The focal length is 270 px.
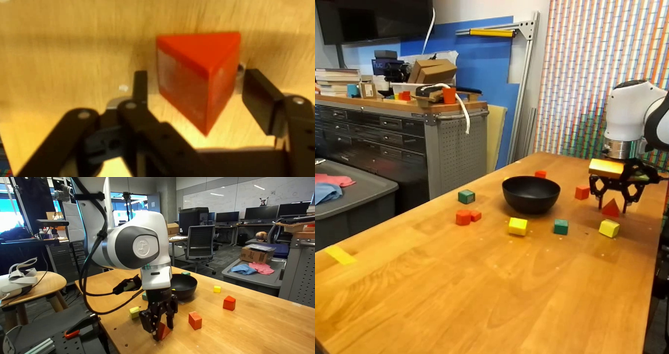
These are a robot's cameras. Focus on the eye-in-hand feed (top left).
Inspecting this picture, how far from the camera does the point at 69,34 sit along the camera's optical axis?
0.150 m

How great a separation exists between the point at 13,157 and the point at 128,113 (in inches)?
5.52

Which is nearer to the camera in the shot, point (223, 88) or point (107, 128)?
point (107, 128)

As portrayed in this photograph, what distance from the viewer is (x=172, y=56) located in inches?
5.55

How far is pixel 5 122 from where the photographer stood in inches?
7.39

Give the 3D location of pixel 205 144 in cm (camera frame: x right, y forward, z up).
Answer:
(3.3, 19.2, -3.9)

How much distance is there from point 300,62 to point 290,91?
0.064 feet

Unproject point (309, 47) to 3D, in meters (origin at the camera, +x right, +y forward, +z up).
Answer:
(0.082, 0.146, 0.022)

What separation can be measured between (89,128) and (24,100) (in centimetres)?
9.2

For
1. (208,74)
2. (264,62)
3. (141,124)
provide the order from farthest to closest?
(264,62)
(208,74)
(141,124)

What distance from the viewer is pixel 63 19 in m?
0.145

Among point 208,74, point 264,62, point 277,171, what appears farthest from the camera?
point 264,62

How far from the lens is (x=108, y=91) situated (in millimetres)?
169

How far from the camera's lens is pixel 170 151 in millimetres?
83

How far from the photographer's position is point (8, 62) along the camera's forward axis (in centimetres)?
16.1

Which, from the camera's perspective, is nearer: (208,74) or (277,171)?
(277,171)

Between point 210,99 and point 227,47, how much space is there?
0.090 feet

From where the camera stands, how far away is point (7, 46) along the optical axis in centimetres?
15.6

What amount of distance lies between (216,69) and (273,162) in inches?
2.12

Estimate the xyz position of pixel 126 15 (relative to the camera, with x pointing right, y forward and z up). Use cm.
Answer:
(-1.6, 14.2, 3.8)

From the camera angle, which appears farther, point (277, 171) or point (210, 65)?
point (210, 65)

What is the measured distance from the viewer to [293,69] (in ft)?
0.504

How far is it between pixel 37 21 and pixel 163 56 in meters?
0.070
